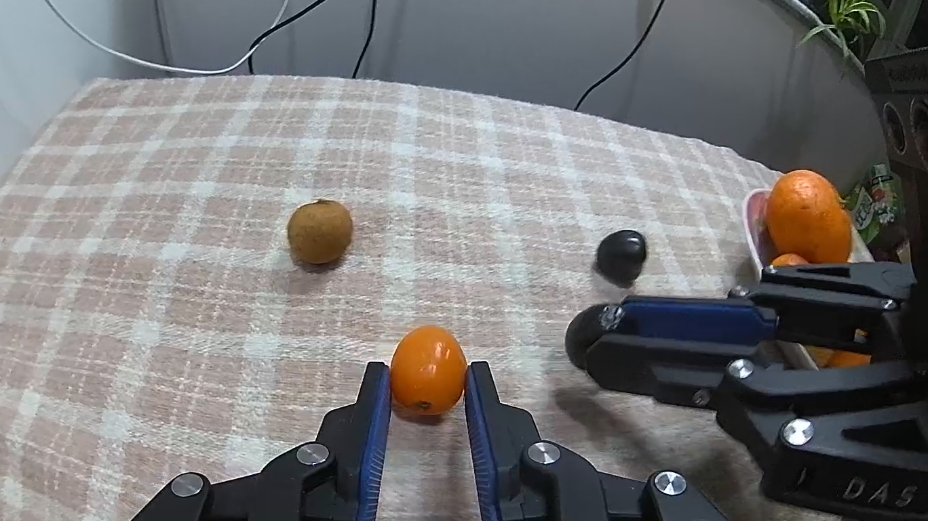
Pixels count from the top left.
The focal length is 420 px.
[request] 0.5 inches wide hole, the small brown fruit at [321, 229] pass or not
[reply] no
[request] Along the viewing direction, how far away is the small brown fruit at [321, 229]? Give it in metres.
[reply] roughly 0.150 metres
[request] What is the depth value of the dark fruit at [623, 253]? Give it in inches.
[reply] roughly 6.8 inches
